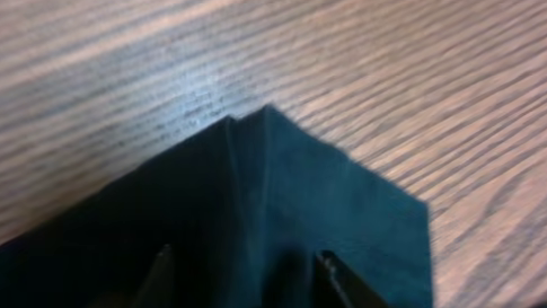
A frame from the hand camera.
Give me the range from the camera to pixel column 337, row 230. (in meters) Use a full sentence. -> The camera sees pixel column 337, row 230 at a depth of 0.116 meters.
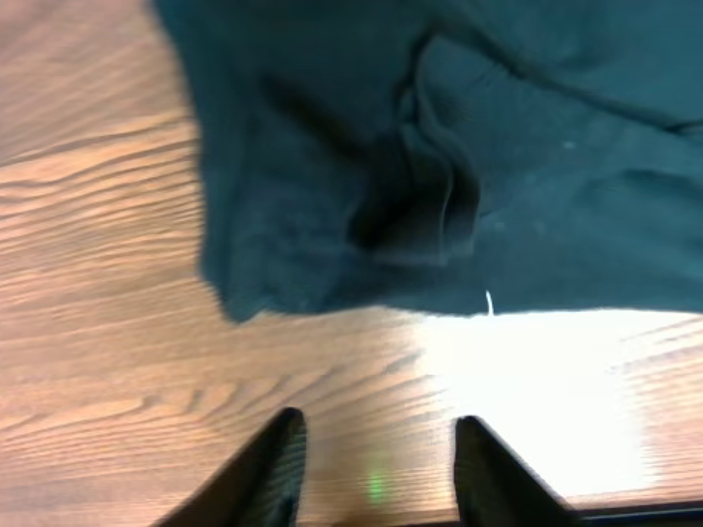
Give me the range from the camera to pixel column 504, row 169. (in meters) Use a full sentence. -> The camera sees pixel column 504, row 169 at a depth of 0.193 meters.
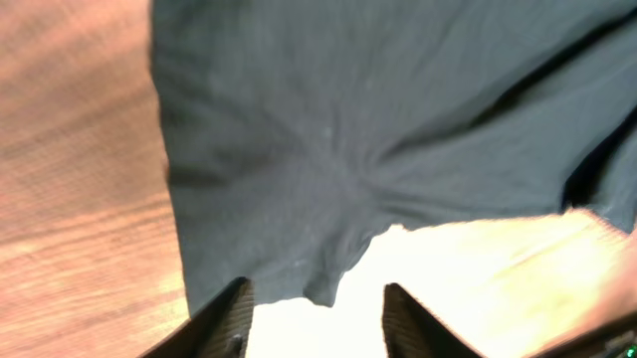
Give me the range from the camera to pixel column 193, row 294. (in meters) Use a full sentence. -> The camera sees pixel column 193, row 294 at a depth of 0.230 meters.
